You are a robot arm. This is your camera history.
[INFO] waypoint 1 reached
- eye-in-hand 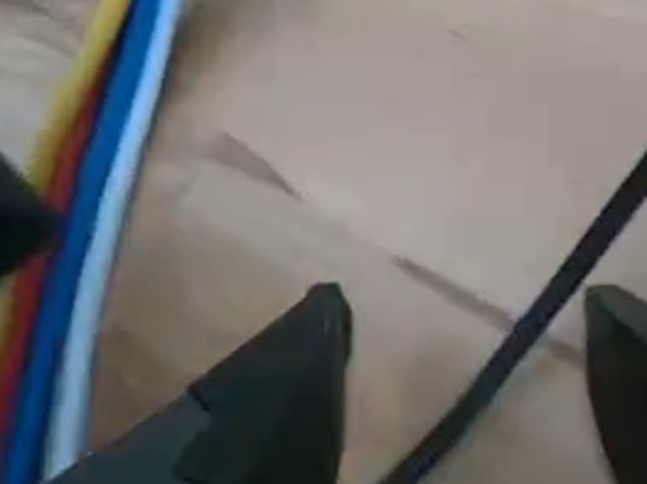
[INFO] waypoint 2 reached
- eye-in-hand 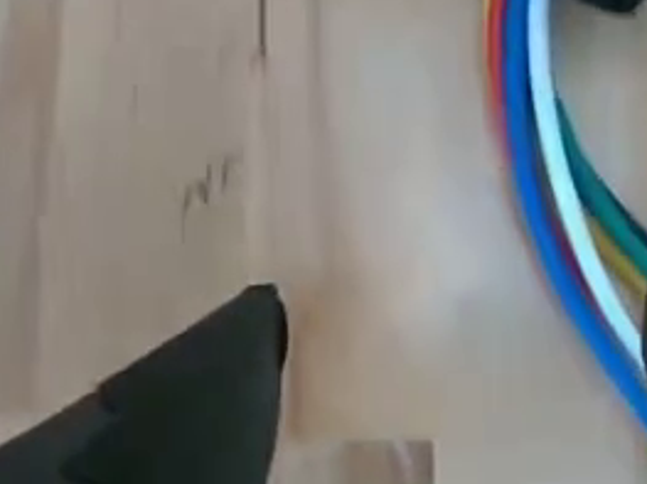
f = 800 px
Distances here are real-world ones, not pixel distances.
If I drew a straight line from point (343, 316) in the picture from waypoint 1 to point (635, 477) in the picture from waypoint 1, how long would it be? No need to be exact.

38 mm

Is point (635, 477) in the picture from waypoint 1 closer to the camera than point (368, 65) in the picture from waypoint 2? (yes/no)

Yes

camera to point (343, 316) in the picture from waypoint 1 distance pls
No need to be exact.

97 mm

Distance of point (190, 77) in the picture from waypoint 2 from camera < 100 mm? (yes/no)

No

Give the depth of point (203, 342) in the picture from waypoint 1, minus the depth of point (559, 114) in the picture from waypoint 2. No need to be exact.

-56 mm

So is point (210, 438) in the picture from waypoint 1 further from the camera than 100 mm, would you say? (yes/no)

No

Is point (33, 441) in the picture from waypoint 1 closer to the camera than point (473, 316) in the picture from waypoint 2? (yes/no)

Yes

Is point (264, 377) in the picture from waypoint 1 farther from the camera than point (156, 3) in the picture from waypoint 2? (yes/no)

No

